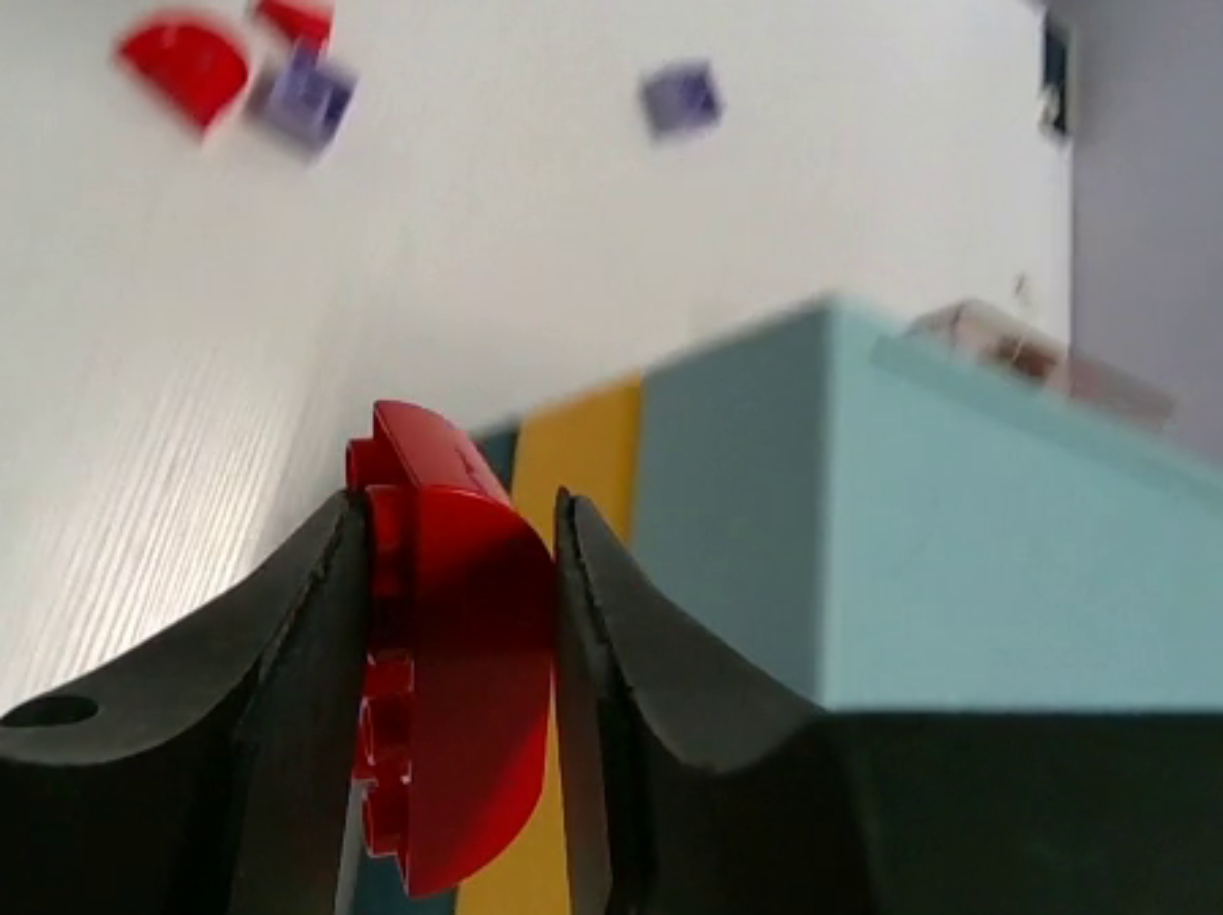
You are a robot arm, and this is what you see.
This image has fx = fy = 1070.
Operator: How far is the purple lego at pixel (x=682, y=102) from where the picture was taken, in meters? Tell me briefly.
Robot: Its depth is about 0.576 m.
Operator: If I'm looking through this camera, how far away is the red curved lego at pixel (x=458, y=679), in meters? Tell me briefly.
Robot: Its depth is about 0.139 m.
Operator: width of the purple lego at pixel (x=682, y=102), in meters? Tell me briefly.
Robot: Probably around 0.040 m.
